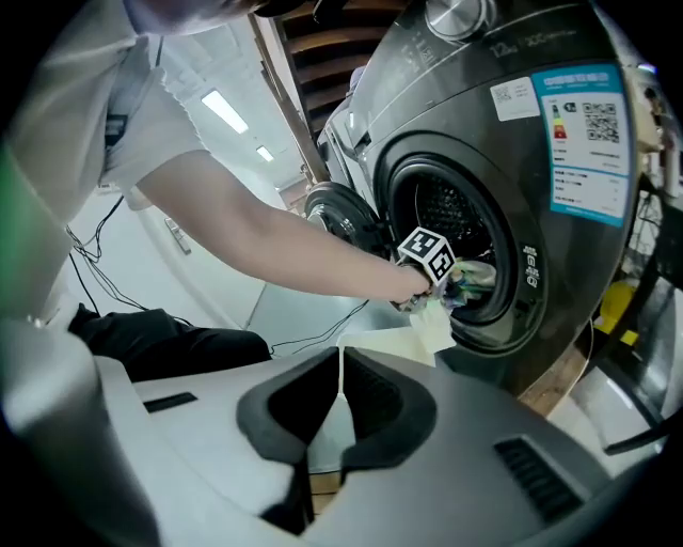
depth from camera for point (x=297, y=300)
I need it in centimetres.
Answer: 141.3 centimetres
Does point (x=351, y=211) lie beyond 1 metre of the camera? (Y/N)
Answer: N
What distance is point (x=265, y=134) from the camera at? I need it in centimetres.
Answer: 278.4 centimetres
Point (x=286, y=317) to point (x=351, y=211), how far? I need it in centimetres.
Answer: 105.0 centimetres
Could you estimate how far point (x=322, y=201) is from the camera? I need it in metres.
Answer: 0.609 metres
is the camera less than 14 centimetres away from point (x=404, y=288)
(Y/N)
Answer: N
